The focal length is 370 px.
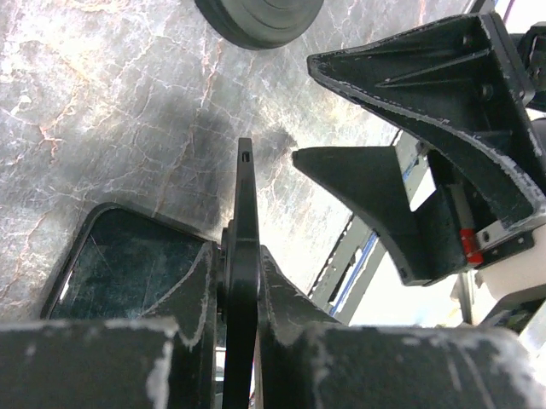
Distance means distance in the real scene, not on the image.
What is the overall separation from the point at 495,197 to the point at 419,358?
147 mm

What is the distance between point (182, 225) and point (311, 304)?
14.6 cm

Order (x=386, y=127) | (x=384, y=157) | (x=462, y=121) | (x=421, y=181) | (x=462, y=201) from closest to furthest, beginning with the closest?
(x=462, y=121)
(x=462, y=201)
(x=384, y=157)
(x=386, y=127)
(x=421, y=181)

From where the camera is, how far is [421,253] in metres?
0.246

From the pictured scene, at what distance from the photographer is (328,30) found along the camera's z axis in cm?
27.2

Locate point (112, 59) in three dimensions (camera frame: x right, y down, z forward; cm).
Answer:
(-7.3, -6.6, 16.1)

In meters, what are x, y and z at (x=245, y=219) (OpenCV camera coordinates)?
(-0.009, 0.005, 0.115)

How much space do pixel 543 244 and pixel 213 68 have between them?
18.4cm

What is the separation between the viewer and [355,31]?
0.299 metres

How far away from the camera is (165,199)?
20.4 cm

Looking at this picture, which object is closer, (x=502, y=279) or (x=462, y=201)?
(x=502, y=279)

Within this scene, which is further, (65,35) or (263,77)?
(263,77)

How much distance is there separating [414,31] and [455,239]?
0.113m

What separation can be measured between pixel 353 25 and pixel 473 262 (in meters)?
0.200

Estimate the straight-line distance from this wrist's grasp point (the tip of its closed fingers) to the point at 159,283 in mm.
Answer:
84

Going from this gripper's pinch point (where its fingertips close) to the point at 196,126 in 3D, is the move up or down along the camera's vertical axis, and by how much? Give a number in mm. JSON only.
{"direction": "up", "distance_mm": 63}

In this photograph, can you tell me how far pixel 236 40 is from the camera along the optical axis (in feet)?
0.676

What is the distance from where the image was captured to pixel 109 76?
16.2cm

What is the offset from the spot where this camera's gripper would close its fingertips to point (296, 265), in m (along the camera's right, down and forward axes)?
(0.033, 0.035, 0.180)

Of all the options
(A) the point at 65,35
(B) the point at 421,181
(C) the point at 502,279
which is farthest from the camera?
(B) the point at 421,181

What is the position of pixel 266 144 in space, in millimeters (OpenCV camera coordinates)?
(-5, -42, 256)

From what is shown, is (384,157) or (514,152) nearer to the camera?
(514,152)

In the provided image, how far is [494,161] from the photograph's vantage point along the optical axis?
0.152 metres

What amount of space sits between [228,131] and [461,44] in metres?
0.129

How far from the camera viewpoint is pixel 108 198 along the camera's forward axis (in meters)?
0.177

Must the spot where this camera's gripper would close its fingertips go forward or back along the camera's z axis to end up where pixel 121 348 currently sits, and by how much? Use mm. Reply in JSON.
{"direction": "back", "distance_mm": 116}

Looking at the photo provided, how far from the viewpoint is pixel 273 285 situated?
0.099 meters
